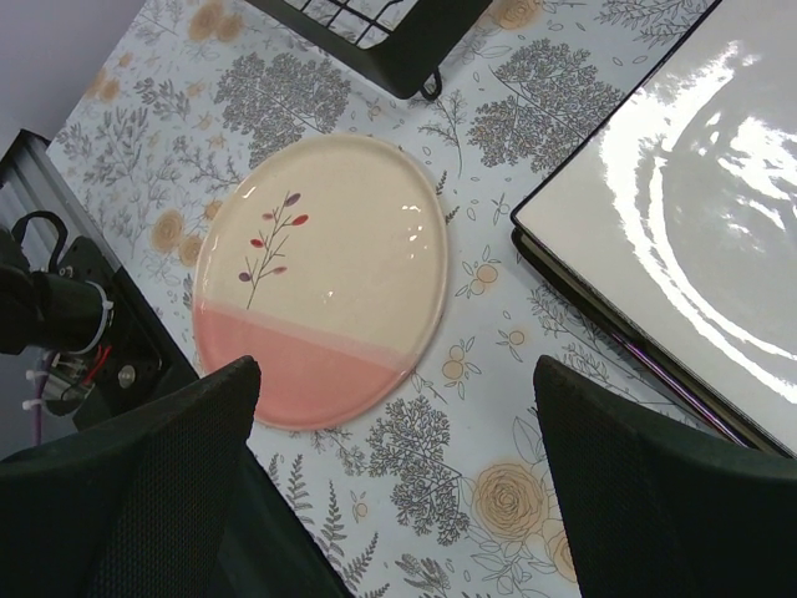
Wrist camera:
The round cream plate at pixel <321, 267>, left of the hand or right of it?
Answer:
My answer: left.
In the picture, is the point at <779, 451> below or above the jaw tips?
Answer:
The point at <779, 451> appears below the jaw tips in the picture.
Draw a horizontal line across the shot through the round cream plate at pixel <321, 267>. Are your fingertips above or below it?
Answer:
The fingertips appear below the round cream plate at pixel <321, 267> in the shot.
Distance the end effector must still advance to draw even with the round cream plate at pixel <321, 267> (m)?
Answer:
Roughly 0.160 m ahead of the tips.
